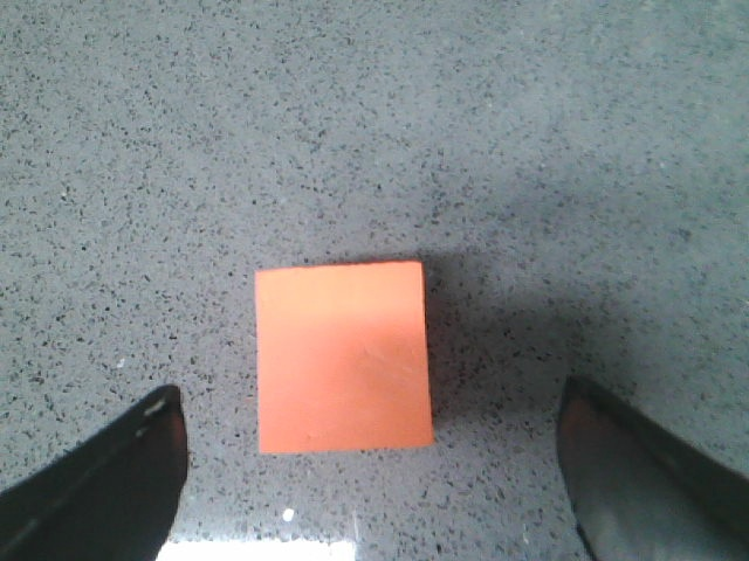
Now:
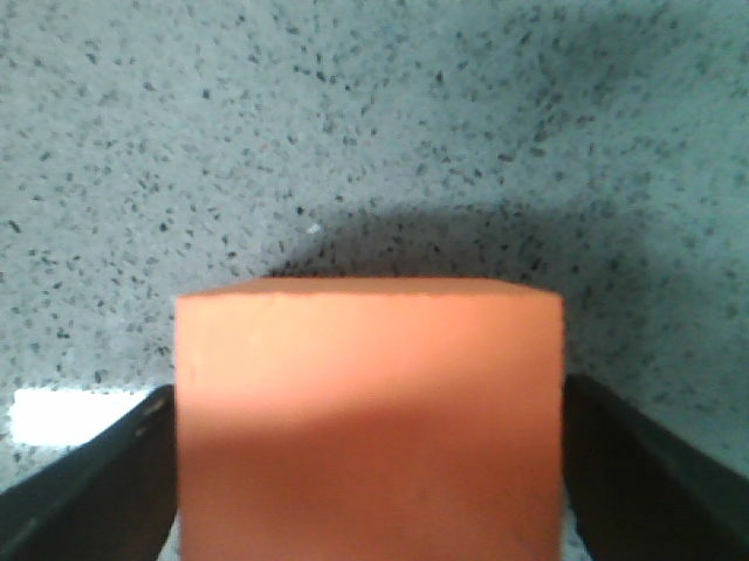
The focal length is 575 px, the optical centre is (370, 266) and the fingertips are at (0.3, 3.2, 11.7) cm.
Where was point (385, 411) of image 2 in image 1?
[348, 316]
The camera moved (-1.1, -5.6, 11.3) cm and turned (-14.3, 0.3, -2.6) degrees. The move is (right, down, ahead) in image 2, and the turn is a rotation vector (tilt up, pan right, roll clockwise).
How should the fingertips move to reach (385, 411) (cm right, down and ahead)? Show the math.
In image 1: (348, 316)
Lens distortion: small
Corrected for the turn = (348, 316) rotated by (14.3, -0.3, 2.6) degrees = (346, 170)
Disparity in y = 170 - 411 = -241 px
Pixels from centre = 170 - 266 = -96 px
Depth = (focal length * move down - pixels from centre * move ahead) / disparity = (575 * (-5.6) - (-96) * 11.3) / (-241) = (-3220 - (-1084.8)) / (-241) = -2135.2 / (-241) = 8.9 cm
Right of the camera = (x - centre x) * depth / focal length = (385 - 370) * 8.9 / 575 = 0.2 cm
Down from the camera = (y - centre y) * depth / focal length = (411 - 266) * 8.9 / 575 = 2.2 cm
Offset = (right, down, depth) - fingertips = (0.2, 2.2, 8.9) - (0.3, 3.2, 11.7) = (-0.1, -1.0, -2.8) cm
Would the fingertips close on that exact spot? no
